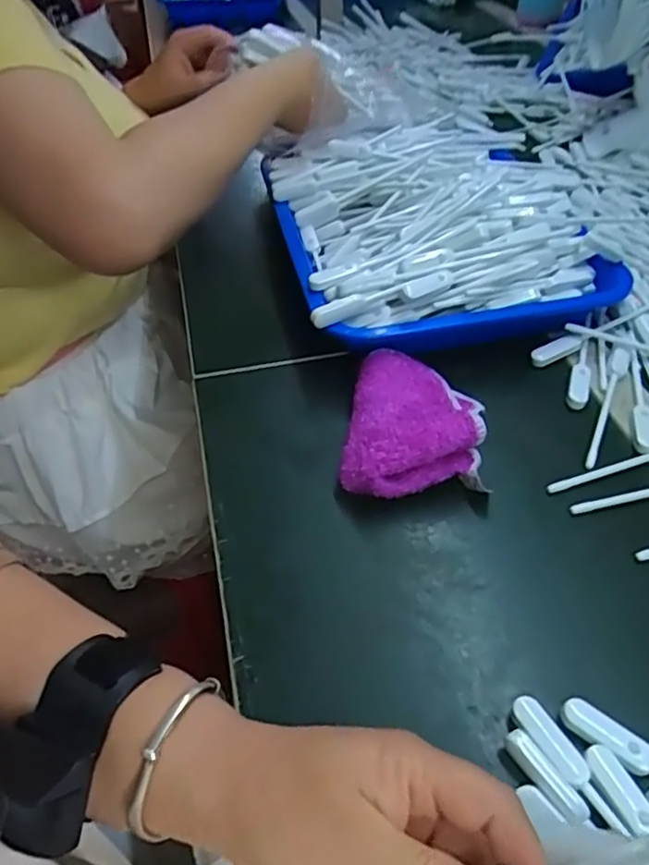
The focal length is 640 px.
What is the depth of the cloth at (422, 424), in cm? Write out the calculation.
Edges: (388, 349), (388, 499)
Physical size ≈ 10.3 cm
Size in pixels = 499 - 349 = 150 px
Distance = focal length · physical size / size in pixels = 640 · 10.3 / 150 = 43.9 cm
